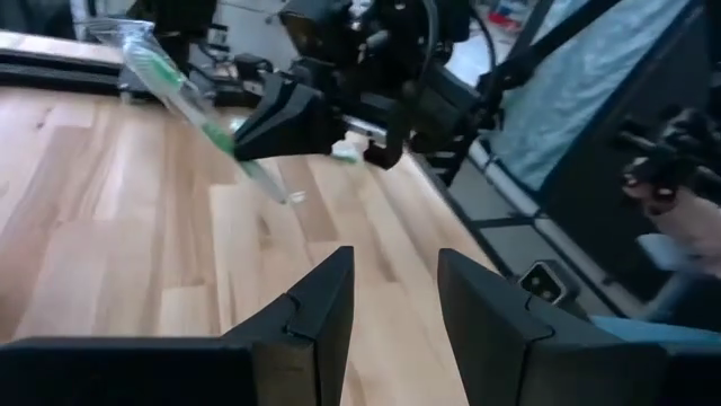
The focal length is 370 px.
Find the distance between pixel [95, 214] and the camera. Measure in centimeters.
34.6 centimeters
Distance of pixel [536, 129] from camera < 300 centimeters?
Yes
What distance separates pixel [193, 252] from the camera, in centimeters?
34.5 centimeters
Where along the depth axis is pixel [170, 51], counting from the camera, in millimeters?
500 millimeters
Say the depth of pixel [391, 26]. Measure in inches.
11.3 inches
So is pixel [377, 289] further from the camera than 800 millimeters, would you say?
No
